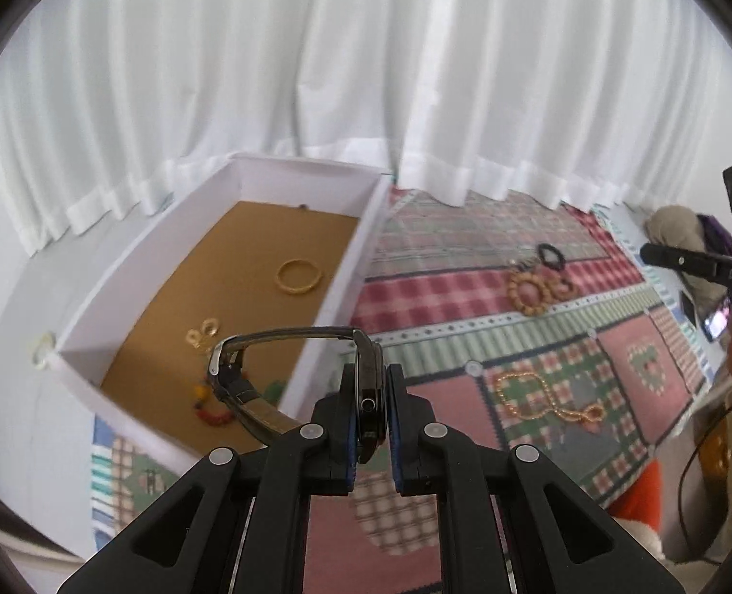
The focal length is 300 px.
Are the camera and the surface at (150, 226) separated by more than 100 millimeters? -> yes
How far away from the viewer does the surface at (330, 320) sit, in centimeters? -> 26 centimeters
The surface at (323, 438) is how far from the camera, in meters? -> 0.07 meters
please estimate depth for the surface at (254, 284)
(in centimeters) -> 41 centimeters
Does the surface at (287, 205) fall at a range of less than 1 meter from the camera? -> yes
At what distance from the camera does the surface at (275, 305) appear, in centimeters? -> 38 centimeters
